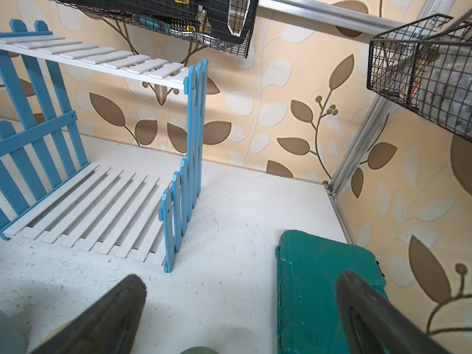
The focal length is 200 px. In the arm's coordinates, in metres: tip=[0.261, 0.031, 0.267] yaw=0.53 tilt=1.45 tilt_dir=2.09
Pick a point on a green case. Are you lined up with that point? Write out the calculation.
Green case: at (317, 282)
Going straight down, the gripper lands: below the image
Offset right in the image ≈ 0.165 m
Offset up in the image ≈ 0.133 m
Image right, in the arm's axes = (cos(yaw), sin(yaw)) = (cos(0.53), sin(0.53)) = (0.863, 0.506)
Image up, in the arm's axes = (-sin(yaw), cos(yaw)) = (-0.506, 0.863)
Move = offset right · image right + offset up · image up = 0.165 · (0.863, 0.506) + 0.133 · (-0.506, 0.863) = (0.075, 0.198) m
Goal = tip + move = (0.261, 0.031) + (0.075, 0.198) = (0.336, 0.229) m
Distance to move = √(0.075² + 0.198²) = 0.212 m
Lined up (within 0.02 m)? 0.212 ≥ 0.02, so no
